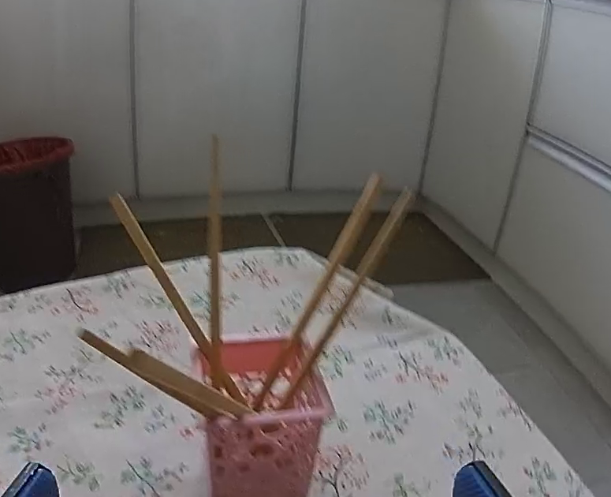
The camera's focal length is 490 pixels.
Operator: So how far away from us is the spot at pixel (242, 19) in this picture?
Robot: Approximately 1058mm
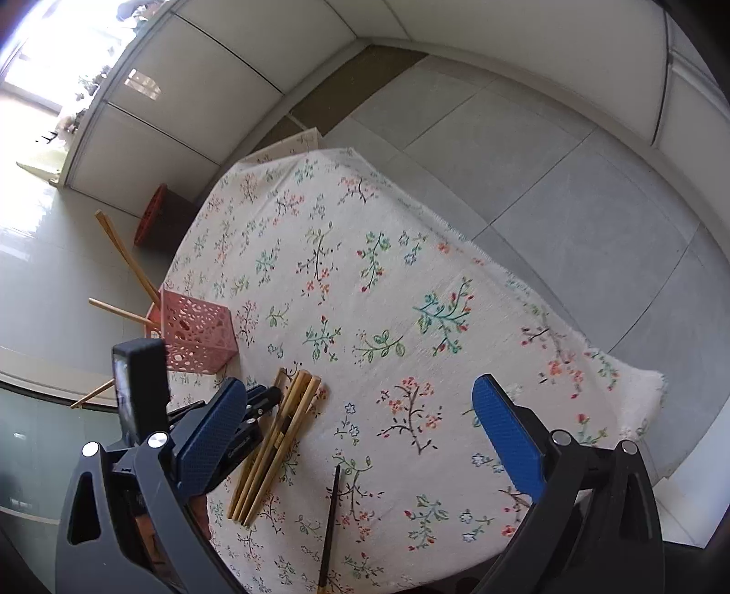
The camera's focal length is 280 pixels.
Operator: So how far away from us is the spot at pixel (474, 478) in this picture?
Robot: Approximately 150mm
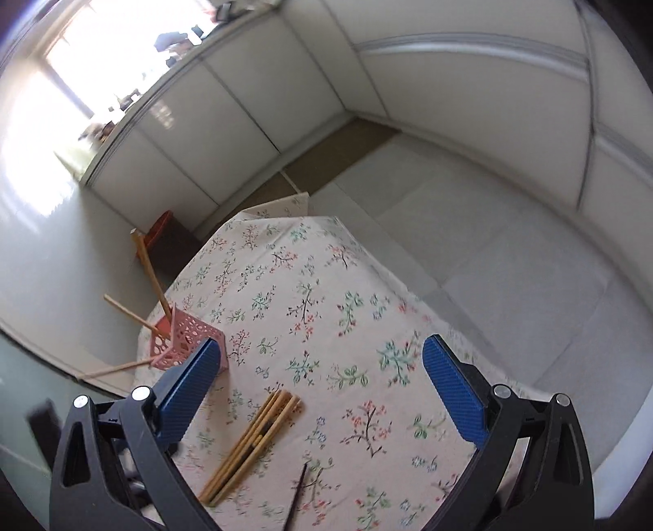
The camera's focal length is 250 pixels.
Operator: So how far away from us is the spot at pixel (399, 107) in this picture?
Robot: Approximately 695mm
